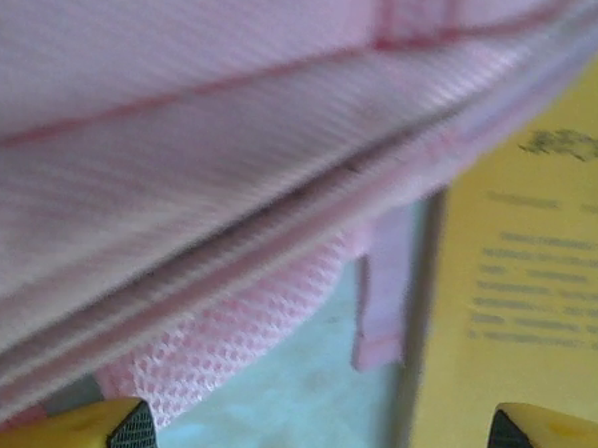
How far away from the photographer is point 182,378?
145 mm

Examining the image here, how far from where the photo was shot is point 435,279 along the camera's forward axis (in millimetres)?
217

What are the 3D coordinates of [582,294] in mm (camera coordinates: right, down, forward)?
(121, 30, 218)

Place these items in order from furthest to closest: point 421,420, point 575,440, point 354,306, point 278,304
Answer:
1. point 421,420
2. point 354,306
3. point 278,304
4. point 575,440

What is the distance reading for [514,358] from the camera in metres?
0.222

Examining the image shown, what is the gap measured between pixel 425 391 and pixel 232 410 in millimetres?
94

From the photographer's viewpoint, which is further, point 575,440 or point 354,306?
point 354,306

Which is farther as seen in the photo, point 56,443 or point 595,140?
point 595,140

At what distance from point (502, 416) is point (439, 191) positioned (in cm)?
13.7

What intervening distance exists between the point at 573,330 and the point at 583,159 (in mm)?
73

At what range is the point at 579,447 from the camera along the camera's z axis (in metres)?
0.071

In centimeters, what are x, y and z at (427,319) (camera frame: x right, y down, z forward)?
(5.5, 4.0, 22.0)

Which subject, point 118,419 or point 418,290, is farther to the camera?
point 418,290

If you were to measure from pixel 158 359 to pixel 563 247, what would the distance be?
0.170 m

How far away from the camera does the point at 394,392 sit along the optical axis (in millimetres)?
236

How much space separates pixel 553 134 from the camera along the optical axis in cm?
20.9

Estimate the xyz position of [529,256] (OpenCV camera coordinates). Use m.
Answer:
(0.096, 0.014, 0.216)

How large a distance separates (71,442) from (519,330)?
0.633 ft

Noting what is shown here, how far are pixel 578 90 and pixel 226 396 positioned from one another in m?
0.179

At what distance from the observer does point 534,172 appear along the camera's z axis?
211mm

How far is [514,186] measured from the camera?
0.695 ft

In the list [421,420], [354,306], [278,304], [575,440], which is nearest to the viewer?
[575,440]

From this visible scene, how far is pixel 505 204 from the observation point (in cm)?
21.3
